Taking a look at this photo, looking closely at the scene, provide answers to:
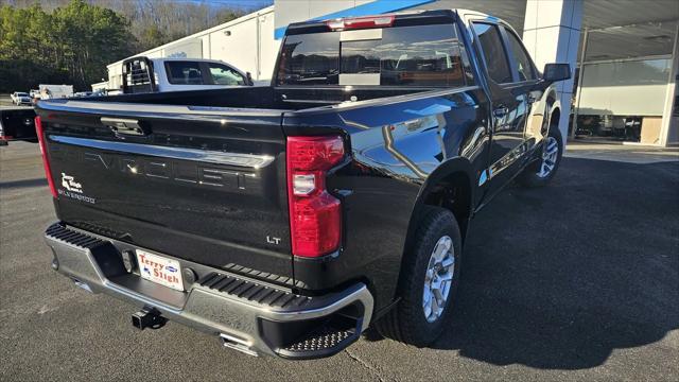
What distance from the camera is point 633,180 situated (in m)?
6.94

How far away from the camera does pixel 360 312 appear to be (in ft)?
6.73

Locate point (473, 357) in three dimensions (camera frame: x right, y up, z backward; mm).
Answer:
(783, -969, -2648)

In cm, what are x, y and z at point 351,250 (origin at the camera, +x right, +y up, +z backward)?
(5, -26, -198)

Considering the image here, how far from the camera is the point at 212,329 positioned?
2.01 metres

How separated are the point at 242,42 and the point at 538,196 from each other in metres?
19.6

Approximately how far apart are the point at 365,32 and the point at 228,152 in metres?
2.37

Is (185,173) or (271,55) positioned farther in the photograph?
(271,55)

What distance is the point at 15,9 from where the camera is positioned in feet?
259

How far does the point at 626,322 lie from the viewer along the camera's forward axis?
2998 millimetres

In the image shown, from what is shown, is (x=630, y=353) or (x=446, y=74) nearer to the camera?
(x=630, y=353)

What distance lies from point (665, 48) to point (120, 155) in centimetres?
2026

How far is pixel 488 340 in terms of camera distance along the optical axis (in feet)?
9.19

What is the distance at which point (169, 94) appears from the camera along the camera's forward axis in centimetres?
346

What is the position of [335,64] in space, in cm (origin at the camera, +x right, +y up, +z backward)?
(-3, 113, -405)

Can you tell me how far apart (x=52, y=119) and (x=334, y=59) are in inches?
90.0

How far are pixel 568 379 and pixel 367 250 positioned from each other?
138 centimetres

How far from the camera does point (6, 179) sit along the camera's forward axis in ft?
25.2

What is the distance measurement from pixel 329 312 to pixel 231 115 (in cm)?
91

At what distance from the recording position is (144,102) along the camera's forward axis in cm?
332

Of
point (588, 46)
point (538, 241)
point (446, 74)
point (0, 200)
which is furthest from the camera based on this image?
point (588, 46)

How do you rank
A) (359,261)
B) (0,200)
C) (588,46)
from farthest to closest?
(588,46) > (0,200) > (359,261)

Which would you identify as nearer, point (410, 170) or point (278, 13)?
point (410, 170)
